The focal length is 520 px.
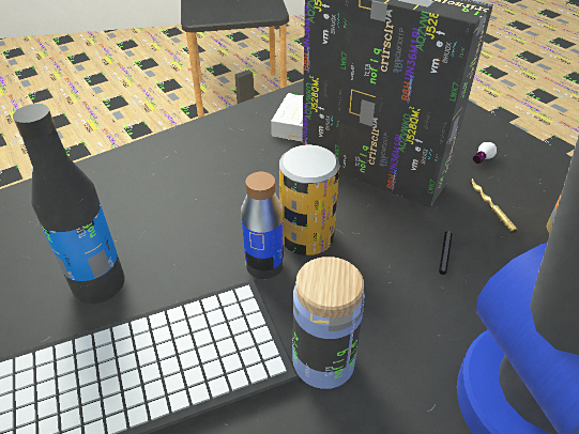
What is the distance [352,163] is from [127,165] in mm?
328

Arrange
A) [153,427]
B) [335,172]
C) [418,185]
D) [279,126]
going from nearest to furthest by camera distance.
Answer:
[153,427] → [335,172] → [418,185] → [279,126]

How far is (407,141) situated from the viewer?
645 mm

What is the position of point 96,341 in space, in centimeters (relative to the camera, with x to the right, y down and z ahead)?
(-19.5, 12.6, 52.2)

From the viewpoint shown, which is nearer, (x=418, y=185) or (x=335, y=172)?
(x=335, y=172)

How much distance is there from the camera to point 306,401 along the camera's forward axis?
496 millimetres

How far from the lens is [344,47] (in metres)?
0.613

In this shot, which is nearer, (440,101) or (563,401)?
(563,401)

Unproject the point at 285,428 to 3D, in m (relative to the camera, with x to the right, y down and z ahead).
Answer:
(-0.004, 0.192, 0.478)

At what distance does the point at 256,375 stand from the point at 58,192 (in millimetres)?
252

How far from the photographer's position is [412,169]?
26.21 inches

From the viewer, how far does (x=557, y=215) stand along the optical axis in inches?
12.87

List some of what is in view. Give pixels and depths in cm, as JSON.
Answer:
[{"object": "bottle", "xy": [69, 211], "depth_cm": 48.3}, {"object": "box", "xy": [389, 79], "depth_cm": 60.6}]

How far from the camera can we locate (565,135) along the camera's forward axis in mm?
2263

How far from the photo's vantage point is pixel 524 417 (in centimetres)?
44.7

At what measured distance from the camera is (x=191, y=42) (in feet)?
6.803

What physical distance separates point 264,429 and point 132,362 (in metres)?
0.143

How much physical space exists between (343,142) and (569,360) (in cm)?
40.9
